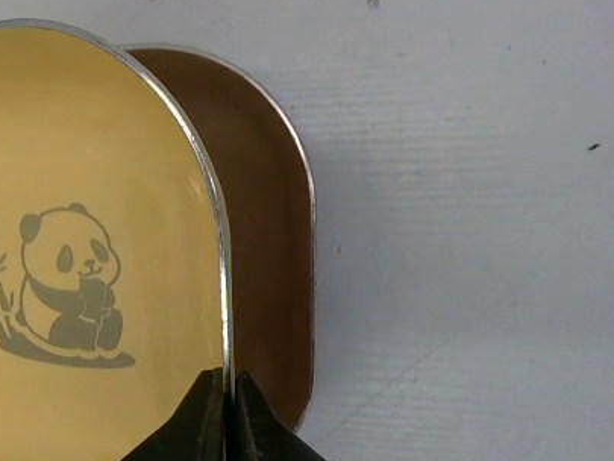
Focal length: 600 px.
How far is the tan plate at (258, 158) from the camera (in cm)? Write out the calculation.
Real span ≈ 12.5 cm
Opposite edges: (199, 52), (312, 380)
Span in the image = √((312 - 199)² + (380 - 52)²) = 347 px
Distance = focal length · real span / span in the image = 600 · 12.5 / 347 = 21.6 cm
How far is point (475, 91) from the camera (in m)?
0.202
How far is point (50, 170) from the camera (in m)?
0.171
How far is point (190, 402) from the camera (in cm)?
12.1
